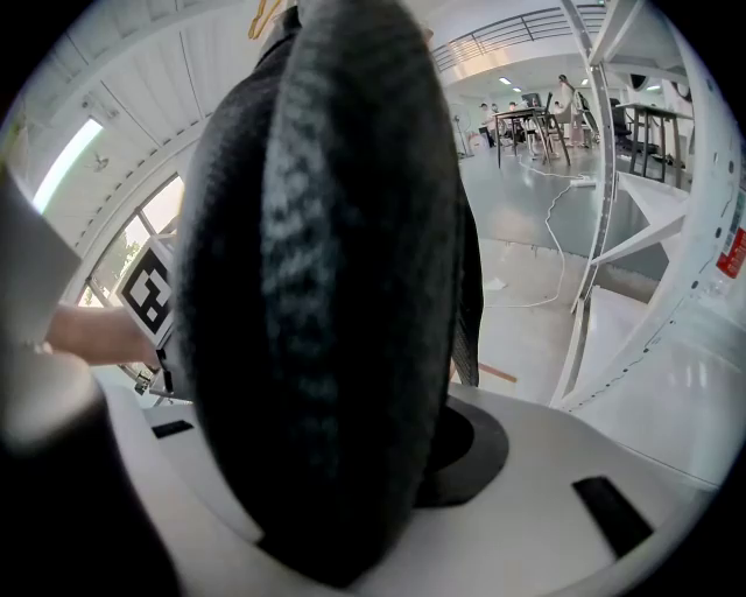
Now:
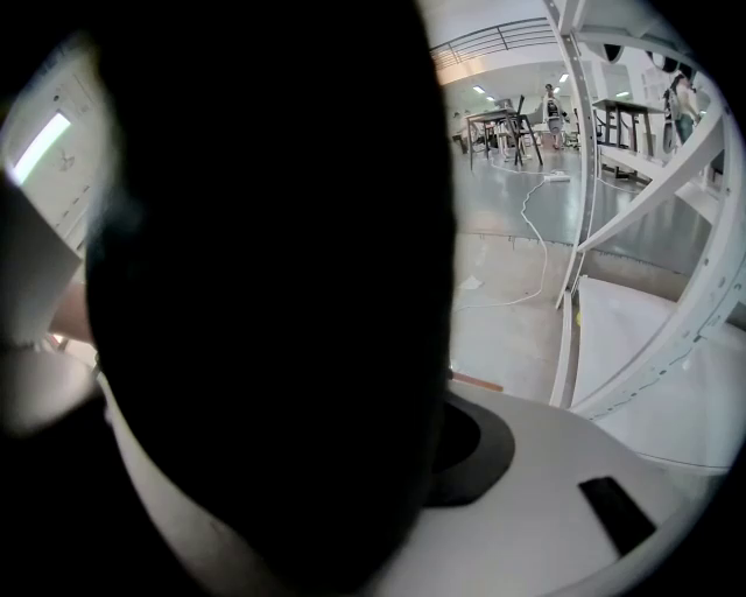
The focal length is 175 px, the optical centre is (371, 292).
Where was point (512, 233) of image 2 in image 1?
[535, 242]
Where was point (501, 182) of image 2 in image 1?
[528, 184]
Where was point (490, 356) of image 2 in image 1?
[508, 351]
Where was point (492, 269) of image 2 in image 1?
[515, 273]
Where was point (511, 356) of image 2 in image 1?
[526, 352]
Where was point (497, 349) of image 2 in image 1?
[514, 345]
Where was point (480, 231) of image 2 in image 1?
[505, 237]
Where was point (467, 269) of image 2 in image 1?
[492, 272]
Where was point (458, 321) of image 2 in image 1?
[482, 318]
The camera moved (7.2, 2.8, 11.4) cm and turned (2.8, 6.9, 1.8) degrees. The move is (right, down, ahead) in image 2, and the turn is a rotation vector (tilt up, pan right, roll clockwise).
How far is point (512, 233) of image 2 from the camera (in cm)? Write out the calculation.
Same point in image 1: (535, 242)
Lens distortion: too large to triangulate
Depth by eye ≈ 63.5 cm
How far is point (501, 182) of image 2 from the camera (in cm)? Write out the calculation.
Same point in image 1: (528, 184)
Lens distortion: too large to triangulate
Depth by eye ≈ 117.8 cm
